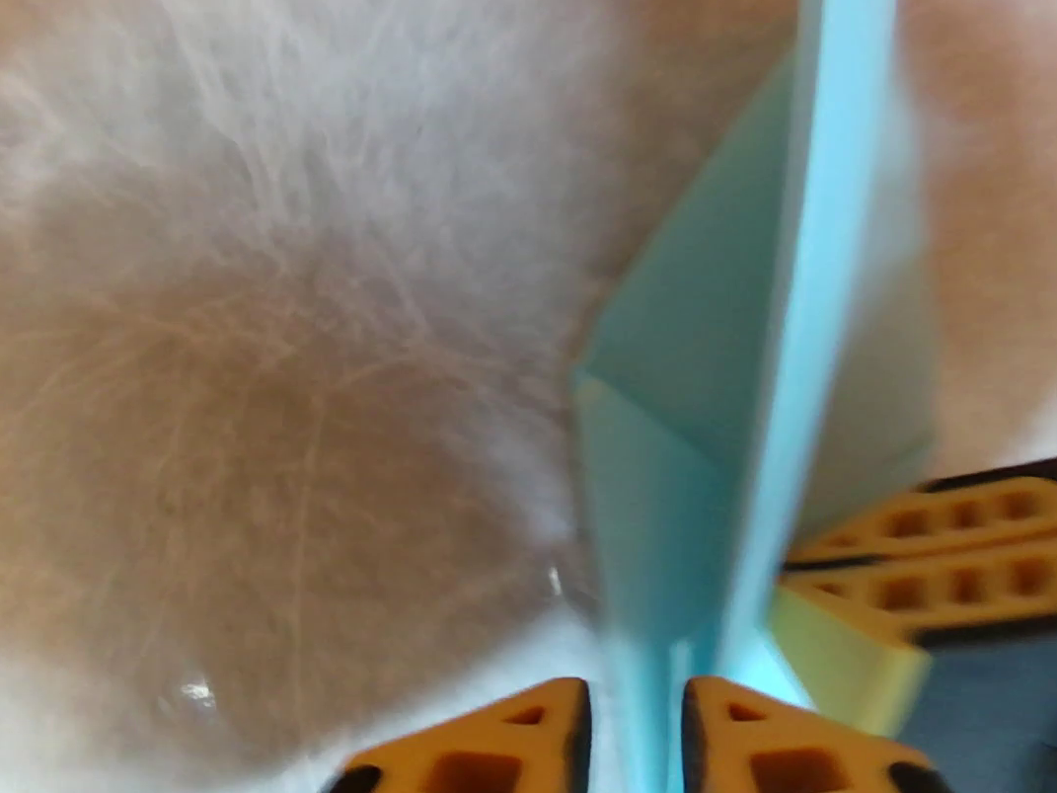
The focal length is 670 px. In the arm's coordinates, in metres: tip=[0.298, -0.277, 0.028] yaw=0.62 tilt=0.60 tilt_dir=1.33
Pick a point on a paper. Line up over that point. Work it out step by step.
Paper: pixel (773, 277)
Spot straight below the gripper: (538, 626)
Gap right in the picture ≈ 0.045 m
Gap up in the picture ≈ 0.058 m
Picture right, in the arm's axes = (cos(yaw), sin(yaw)) = (cos(0.62), sin(0.62)) = (0.814, 0.581)
Picture up, in the arm's axes = (-sin(yaw), cos(yaw)) = (-0.581, 0.814)
Move = gap right × picture right + gap up × picture up = 0.045 × (0.814, 0.581) + 0.058 × (-0.581, 0.814) = (0.003, 0.073) m
Target = tip + move = (0.298, -0.277) + (0.003, 0.073) = (0.301, -0.204) m
Length of the move = √(0.003² + 0.073²) = 0.073 m
Lined up before the move (within 0.02 m)? 0.073 ≥ 0.02, so no
